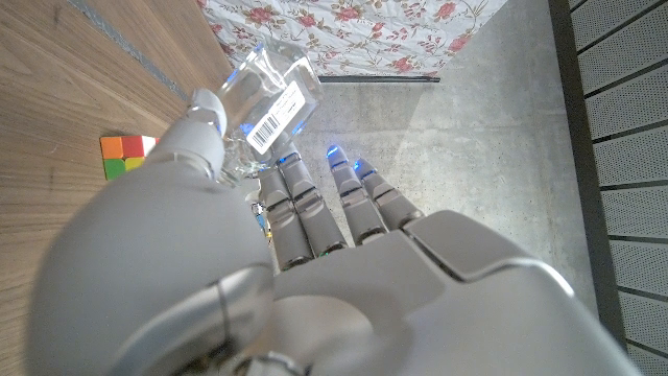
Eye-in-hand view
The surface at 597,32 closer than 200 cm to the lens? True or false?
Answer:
true
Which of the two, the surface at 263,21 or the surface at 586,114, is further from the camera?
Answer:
The surface at 586,114 is further away.
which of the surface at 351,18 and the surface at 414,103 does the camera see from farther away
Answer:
I think the surface at 414,103.
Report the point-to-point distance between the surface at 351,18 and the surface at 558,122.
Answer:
118 cm or so.
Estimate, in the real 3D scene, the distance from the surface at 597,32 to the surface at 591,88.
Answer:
The distance is about 22 cm.
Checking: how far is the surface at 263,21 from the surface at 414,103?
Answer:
approx 73 cm
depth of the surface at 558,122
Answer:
Somewhere near 115 cm.
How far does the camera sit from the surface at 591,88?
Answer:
Roughly 107 cm.
